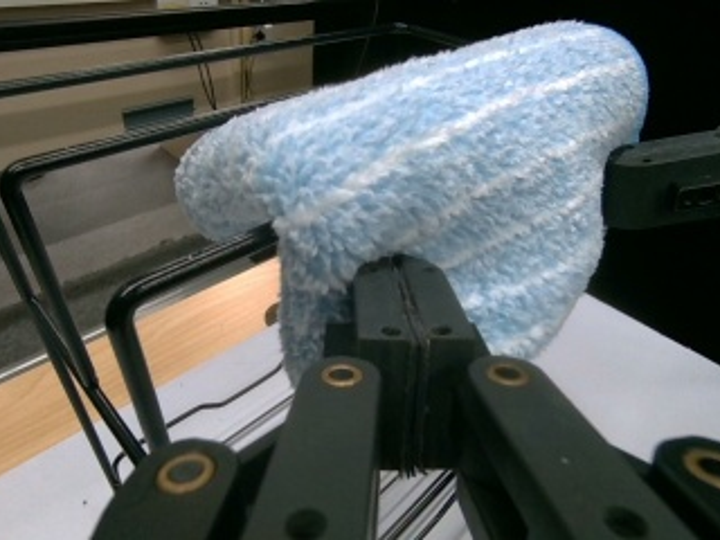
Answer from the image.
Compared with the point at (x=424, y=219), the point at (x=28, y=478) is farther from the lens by 19.8 centimetres.
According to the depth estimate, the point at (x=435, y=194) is 10.1 centimetres from the camera.
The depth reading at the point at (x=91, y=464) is 31.3 centimetres.
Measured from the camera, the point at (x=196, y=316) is 45.6 centimetres away.
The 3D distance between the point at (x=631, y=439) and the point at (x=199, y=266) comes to 40.6 centimetres.
